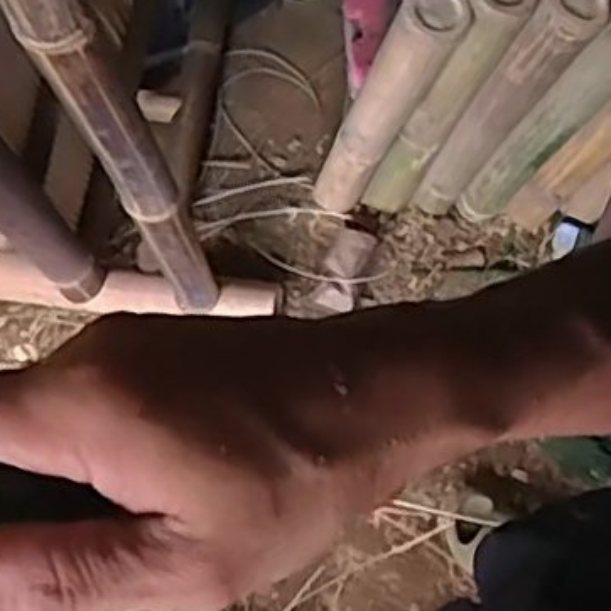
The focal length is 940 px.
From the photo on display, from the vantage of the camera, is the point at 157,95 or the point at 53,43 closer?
the point at 53,43

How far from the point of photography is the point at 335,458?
23.3 cm

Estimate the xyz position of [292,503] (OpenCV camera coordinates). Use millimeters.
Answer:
(-2, 47, 229)

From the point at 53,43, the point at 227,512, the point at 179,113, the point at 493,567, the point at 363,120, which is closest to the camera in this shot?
the point at 227,512

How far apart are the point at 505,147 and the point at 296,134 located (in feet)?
1.423

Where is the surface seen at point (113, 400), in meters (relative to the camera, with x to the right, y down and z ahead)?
(-0.042, 0.021, 0.218)

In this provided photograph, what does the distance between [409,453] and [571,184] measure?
1.186 metres

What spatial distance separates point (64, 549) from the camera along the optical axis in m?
0.221

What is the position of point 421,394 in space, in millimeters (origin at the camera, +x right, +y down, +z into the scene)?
(30, 23, 245)

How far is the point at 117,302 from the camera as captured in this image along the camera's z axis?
1.444m

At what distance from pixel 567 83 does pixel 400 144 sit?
28.5 centimetres

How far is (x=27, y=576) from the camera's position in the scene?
218mm

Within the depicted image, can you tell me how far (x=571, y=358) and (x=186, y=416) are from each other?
11.8cm

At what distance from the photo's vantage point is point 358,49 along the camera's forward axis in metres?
1.253

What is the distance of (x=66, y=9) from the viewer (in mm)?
735

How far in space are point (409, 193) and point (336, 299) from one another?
201 mm

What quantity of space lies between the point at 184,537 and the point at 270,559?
2.1cm

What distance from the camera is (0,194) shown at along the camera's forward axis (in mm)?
1115

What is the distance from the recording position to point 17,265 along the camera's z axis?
1463 millimetres

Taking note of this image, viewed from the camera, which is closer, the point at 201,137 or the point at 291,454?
the point at 291,454

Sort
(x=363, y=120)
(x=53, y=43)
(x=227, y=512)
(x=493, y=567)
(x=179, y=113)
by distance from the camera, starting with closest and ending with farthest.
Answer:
(x=227, y=512) < (x=493, y=567) < (x=53, y=43) < (x=363, y=120) < (x=179, y=113)

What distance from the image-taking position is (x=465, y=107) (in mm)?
1167

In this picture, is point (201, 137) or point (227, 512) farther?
point (201, 137)
